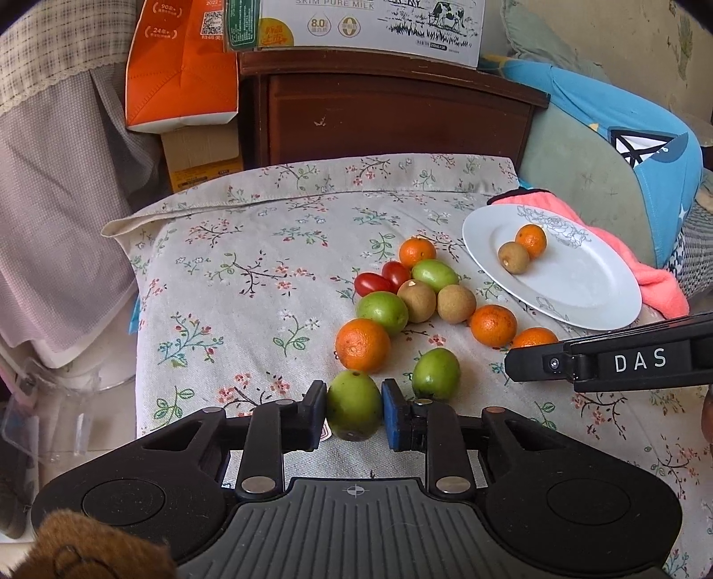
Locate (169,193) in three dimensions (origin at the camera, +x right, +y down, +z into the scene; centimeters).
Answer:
(-33.6, -20.4, 50.1)

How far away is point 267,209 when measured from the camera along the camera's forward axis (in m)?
0.34

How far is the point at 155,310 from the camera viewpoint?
0.22 metres

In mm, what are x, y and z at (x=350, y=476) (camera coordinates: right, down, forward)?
(-4, 82, 147)

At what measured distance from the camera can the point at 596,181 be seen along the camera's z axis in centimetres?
39.7

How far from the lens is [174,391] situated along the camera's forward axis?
0.17m

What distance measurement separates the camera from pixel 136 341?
502mm

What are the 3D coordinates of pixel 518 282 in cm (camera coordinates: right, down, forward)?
(13.8, -2.2, 26.1)

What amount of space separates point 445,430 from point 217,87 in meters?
0.49

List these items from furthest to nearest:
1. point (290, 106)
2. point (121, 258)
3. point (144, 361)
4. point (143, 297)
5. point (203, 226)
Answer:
point (121, 258)
point (290, 106)
point (203, 226)
point (143, 297)
point (144, 361)

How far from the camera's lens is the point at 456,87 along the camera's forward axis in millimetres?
386

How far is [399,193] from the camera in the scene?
40.3cm

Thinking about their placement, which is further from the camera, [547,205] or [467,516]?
[547,205]

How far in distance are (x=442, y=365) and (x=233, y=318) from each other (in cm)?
14.1

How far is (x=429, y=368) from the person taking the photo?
172 millimetres

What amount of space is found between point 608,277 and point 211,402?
0.38 metres

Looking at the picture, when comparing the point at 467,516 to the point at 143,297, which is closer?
the point at 467,516

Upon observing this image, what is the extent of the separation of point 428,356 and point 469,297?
2.53 inches

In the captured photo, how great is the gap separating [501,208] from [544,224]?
0.188ft

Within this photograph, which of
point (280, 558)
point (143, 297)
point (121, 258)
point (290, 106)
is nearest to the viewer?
point (280, 558)

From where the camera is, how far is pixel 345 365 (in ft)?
0.62

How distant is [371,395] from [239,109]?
48.8 cm
